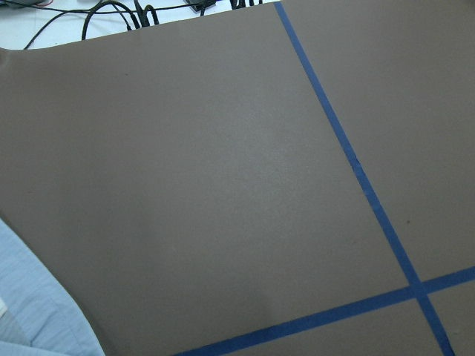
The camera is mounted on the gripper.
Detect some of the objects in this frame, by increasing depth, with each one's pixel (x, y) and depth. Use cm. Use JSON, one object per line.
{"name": "blue tape", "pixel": [438, 329], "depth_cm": 27.1}
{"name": "blue tape", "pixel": [337, 314], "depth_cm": 27.9}
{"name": "light blue cloth", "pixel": [53, 325], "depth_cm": 28.0}
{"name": "blue tape", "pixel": [442, 282], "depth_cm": 28.8}

